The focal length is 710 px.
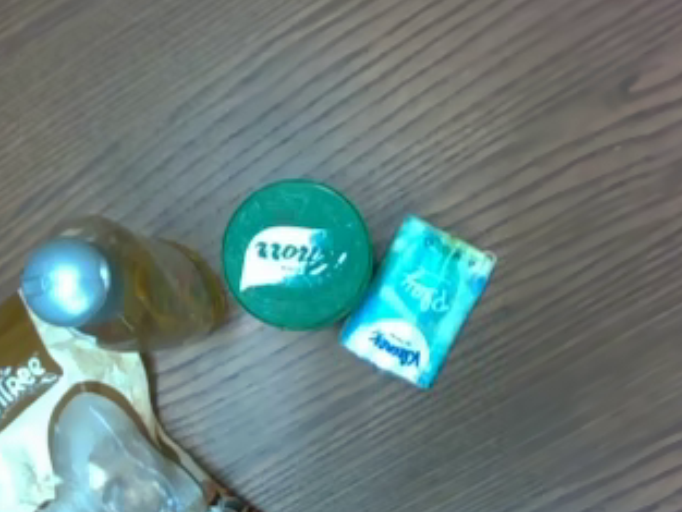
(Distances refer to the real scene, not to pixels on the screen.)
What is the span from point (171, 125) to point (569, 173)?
215 mm

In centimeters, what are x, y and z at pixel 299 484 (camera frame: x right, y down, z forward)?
(-2.3, 12.5, 38.1)

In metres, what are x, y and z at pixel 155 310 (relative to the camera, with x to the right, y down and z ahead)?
(-0.074, 0.022, 0.275)

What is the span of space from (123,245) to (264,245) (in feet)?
0.24

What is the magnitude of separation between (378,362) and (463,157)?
11.9 centimetres

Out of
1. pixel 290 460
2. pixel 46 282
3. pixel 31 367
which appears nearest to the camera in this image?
pixel 46 282

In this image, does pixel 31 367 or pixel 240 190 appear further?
pixel 240 190

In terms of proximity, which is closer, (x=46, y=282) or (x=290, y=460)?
(x=46, y=282)

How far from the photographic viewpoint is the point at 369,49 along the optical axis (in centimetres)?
39.8

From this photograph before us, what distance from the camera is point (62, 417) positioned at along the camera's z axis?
0.35 meters

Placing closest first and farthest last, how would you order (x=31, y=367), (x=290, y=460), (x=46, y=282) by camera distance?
(x=46, y=282), (x=31, y=367), (x=290, y=460)

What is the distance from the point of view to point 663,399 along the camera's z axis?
382 millimetres

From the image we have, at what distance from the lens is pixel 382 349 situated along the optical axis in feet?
1.18

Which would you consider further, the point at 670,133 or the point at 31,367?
the point at 670,133

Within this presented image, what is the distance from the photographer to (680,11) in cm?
39.7

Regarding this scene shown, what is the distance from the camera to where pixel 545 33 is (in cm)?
39.8

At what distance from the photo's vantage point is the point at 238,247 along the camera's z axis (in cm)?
30.3

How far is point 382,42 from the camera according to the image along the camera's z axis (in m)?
0.40

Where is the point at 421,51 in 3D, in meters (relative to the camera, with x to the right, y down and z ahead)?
(0.041, -0.109, 0.398)

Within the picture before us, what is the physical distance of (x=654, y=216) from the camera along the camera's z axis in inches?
15.33

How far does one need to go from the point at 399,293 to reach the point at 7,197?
0.23 meters

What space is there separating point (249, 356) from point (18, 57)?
224 mm
